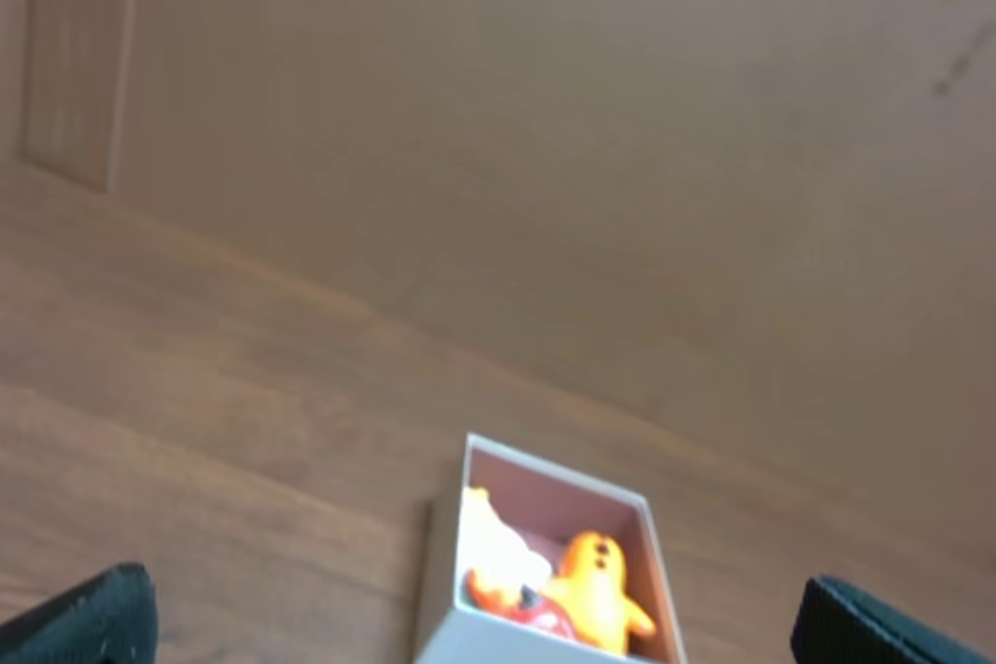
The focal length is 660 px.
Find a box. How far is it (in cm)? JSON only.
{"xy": [484, 654], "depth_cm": 47.7}
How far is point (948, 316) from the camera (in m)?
0.856
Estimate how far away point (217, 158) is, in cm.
79.4
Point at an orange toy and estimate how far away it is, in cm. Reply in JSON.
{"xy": [606, 616], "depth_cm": 53.7}
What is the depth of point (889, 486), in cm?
101.0
